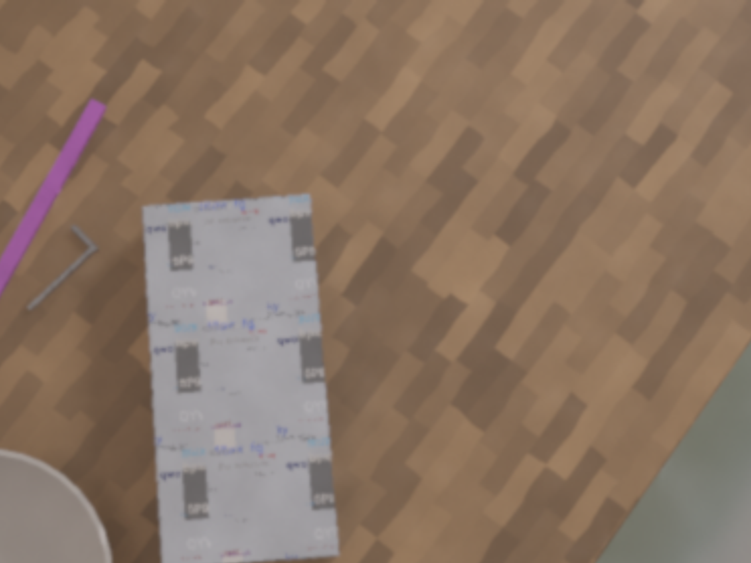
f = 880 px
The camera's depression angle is 76 deg.
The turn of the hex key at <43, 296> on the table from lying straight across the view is 46 deg.
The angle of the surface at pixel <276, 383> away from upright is 90 deg.
